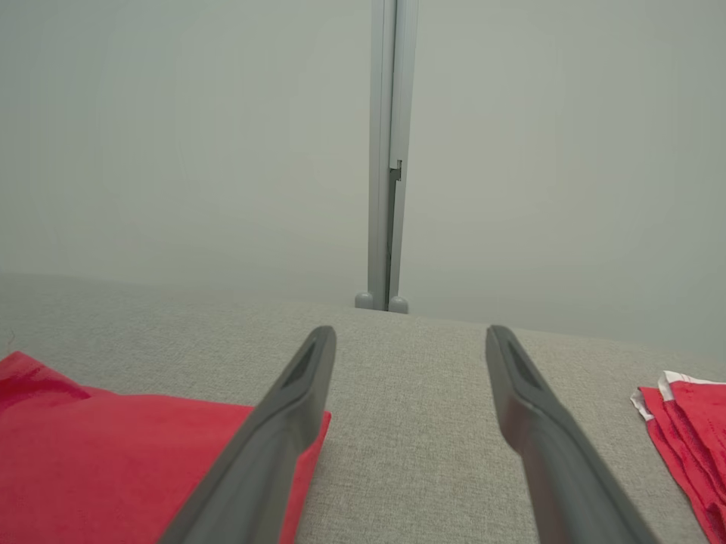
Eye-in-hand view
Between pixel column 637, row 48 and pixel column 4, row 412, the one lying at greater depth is pixel column 637, row 48.
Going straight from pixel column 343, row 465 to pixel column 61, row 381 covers 0.18 meters.
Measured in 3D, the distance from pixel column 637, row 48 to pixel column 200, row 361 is 0.69 meters.
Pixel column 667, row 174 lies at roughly 0.56 meters from the camera.
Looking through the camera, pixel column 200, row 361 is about 0.32 meters away.
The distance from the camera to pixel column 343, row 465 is 0.22 meters.
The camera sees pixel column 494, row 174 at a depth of 0.63 meters.
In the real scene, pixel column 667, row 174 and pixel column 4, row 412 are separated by 0.80 meters, point to point.
